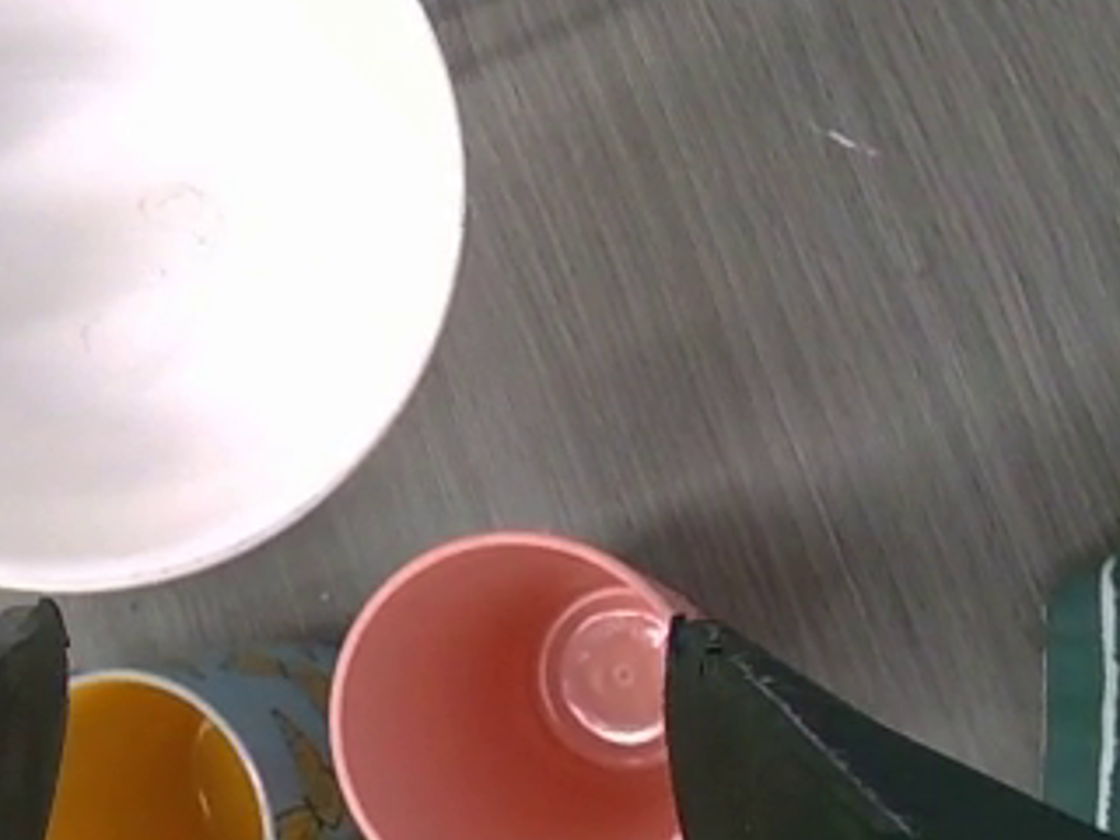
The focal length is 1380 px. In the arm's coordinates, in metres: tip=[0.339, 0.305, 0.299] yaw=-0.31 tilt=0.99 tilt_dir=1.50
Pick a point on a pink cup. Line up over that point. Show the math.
Pink cup: at (498, 691)
Going straight down, the gripper lands at: (686, 606)
Error right in the image ≈ -0.050 m
Error up in the image ≈ -0.024 m
Image right, in the arm's axes = (cos(yaw), sin(yaw)) = (cos(-0.31), sin(-0.31)) = (0.952, -0.305)
Image up, in the arm's axes = (-sin(yaw), cos(yaw)) = (0.305, 0.952)
Move = error right * image right + error up * image up = -0.050 * (0.952, -0.305) + (-0.024) * (0.305, 0.952) = (-0.055, -0.008) m
New position = tip + move = (0.339, 0.305) + (-0.055, -0.008) = (0.284, 0.297) m
Distance to move = sqrt((-0.055)^2 + (-0.008)^2) = 0.056 m
Already lined up (within 0.02 m)? 0.056 >= 0.02, so no
